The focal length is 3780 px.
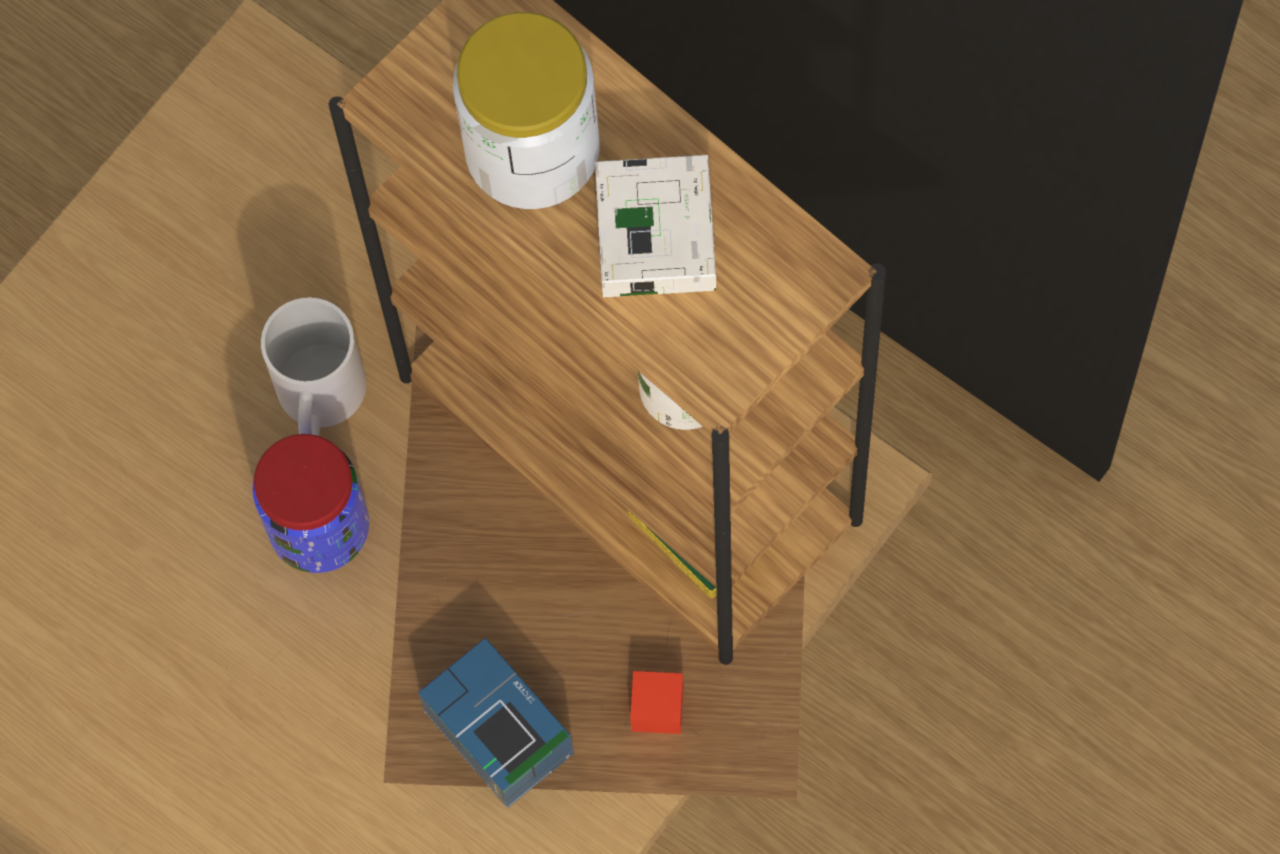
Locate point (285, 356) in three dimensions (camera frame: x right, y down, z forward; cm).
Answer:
(-28.3, -5.6, 302.0)

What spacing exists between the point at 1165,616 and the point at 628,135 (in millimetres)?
1478

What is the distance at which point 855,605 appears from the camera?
383.9 cm

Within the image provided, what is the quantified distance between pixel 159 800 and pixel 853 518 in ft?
1.910

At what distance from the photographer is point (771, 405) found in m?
2.626

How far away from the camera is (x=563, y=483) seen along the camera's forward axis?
297.9 centimetres

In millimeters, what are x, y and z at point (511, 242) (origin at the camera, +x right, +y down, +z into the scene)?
(-84, -121, 2483)

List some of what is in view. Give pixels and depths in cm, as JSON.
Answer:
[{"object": "block", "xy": [657, 702], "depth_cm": 289.5}]

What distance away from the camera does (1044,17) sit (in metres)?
3.034

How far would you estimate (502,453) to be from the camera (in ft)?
9.805

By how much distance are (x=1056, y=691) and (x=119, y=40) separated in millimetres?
1223

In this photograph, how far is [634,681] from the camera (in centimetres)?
290.1

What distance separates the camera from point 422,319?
2841 millimetres

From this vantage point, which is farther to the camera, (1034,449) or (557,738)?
(1034,449)

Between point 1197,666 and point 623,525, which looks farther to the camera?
point 1197,666

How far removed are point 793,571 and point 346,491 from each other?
358mm

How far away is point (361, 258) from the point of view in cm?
306.3
